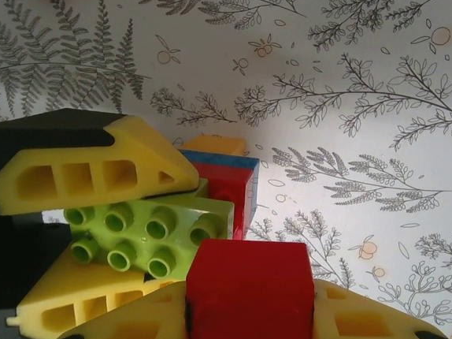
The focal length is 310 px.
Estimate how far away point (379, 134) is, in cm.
18.4
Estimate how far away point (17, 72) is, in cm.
22.1
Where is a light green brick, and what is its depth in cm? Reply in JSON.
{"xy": [153, 235], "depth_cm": 10.8}
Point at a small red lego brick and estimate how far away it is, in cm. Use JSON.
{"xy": [251, 294], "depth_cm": 7.5}
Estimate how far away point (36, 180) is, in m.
0.096
